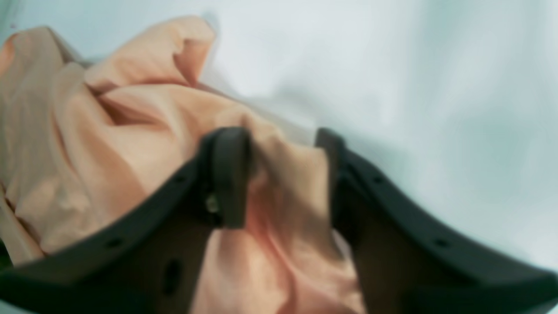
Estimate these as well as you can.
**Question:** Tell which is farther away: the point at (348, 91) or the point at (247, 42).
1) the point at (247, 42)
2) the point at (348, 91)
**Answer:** 1

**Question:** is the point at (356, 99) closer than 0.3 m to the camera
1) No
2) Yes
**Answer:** 2

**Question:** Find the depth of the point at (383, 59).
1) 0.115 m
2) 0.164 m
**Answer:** 1

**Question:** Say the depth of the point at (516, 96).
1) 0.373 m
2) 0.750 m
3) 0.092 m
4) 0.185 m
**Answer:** 3

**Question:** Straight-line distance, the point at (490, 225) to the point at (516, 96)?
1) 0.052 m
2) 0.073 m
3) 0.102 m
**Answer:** 1

